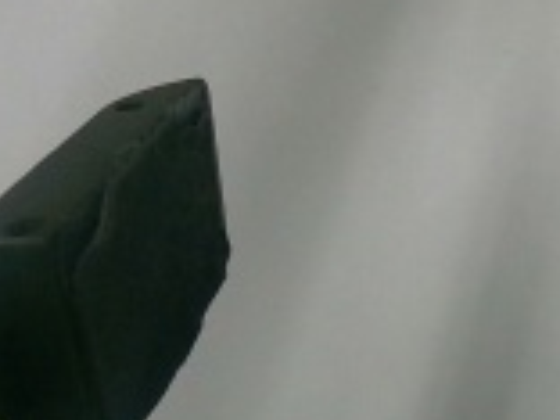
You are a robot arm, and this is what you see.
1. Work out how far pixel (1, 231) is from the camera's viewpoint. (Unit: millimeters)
Around 76 millimeters.
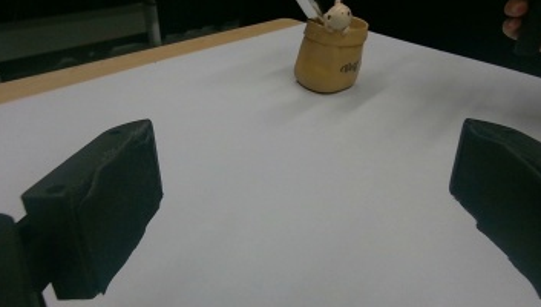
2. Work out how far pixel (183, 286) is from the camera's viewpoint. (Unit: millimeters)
Around 193 millimeters.
